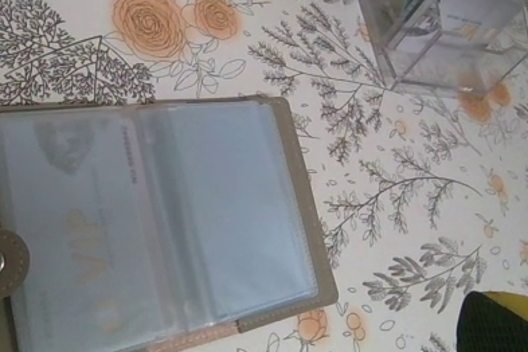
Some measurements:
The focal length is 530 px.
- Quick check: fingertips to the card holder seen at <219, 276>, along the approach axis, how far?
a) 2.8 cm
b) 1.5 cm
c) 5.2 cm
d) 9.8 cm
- d
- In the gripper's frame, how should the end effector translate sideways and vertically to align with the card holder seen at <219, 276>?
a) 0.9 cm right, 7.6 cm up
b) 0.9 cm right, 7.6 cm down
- b
